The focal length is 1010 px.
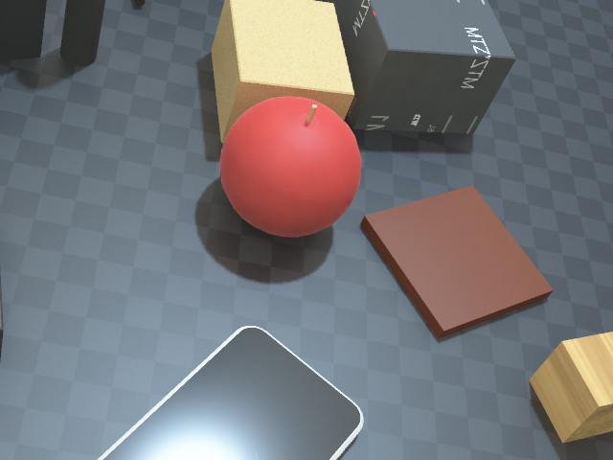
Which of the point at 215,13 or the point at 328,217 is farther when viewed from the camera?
the point at 215,13

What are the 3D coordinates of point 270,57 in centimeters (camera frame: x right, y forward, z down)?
(-1.9, 54.8, -9.3)

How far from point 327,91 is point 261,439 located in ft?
0.64

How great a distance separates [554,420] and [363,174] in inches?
6.84

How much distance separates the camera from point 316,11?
586mm

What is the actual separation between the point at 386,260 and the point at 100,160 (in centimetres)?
16.1

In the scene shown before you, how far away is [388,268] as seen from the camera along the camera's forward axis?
54.2 cm

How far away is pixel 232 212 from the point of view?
0.54 m

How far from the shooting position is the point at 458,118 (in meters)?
0.62

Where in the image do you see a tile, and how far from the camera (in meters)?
(455, 260), 0.549 meters

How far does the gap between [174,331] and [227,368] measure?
0.111ft

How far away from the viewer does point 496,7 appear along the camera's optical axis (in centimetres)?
73.0

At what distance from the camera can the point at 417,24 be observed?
57.9cm

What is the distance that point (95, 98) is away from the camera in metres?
0.56

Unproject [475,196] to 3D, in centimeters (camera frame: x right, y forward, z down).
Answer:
(9.8, 58.6, -1.9)

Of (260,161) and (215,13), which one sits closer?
(260,161)

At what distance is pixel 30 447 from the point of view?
0.42 m

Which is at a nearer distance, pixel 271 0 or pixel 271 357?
pixel 271 357
